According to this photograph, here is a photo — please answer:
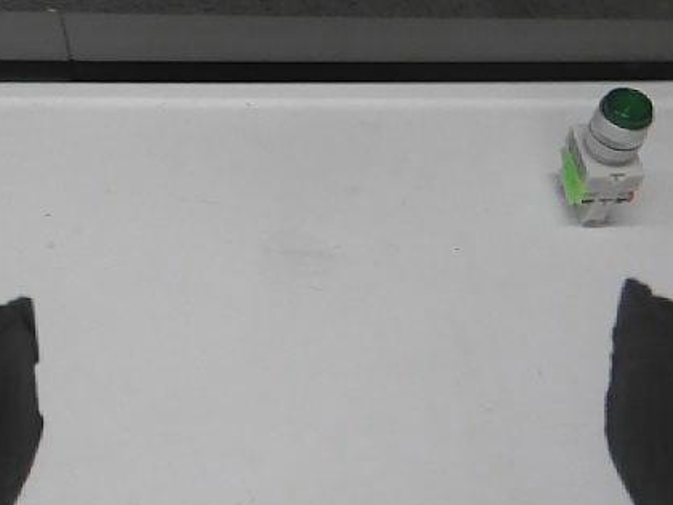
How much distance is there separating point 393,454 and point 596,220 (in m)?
0.177

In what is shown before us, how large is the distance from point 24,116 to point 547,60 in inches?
12.46

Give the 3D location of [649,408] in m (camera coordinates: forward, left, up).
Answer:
(0.092, -0.035, -0.017)

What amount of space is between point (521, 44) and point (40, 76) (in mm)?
291

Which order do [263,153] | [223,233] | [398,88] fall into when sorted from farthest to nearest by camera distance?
[398,88], [263,153], [223,233]

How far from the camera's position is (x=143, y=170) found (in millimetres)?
430

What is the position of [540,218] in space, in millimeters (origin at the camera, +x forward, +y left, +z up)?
(444, -115, 19)

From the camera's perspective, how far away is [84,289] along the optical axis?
38.7 centimetres

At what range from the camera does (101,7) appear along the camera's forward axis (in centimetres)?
41.0

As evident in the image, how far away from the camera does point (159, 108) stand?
0.457 metres

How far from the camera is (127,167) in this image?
1.412ft

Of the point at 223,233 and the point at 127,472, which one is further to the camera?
the point at 223,233

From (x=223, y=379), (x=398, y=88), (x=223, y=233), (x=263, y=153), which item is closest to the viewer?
(x=223, y=379)

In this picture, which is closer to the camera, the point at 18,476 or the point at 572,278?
the point at 18,476

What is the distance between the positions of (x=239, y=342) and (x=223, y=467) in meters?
0.059

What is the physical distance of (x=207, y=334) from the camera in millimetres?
381

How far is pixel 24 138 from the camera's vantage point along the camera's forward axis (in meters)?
0.432

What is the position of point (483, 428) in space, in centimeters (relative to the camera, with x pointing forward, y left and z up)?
(37.2, -6.7, -8.0)

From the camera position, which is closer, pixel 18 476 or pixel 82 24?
pixel 18 476

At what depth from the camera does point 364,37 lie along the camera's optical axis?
470mm

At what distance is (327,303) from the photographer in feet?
1.307

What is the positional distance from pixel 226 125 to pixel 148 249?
9.5 cm

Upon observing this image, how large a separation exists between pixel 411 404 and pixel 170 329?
0.389 ft
